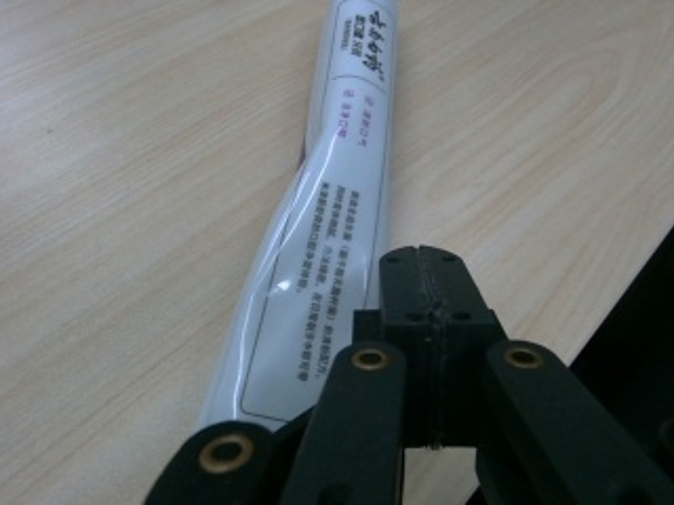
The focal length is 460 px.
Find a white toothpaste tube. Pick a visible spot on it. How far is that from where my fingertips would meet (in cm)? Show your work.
Where the fingertips would meet: pixel (420, 283), depth ≈ 11.4 cm
White toothpaste tube: pixel (310, 283), depth ≈ 11.4 cm
Ahead = object depth - fingertip depth = 11.4 - 11.4 = 0.0 cm
Right of the fingertips ≈ -2.7 cm
Down from the fingertips ≈ 0.0 cm
Total distance = √(ahead² + right² + down²) = √(0.0² + (-2.7)² + 0.0²) = 2.7 cm
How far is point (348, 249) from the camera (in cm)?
12.0
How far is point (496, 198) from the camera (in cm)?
15.7
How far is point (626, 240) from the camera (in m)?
0.151
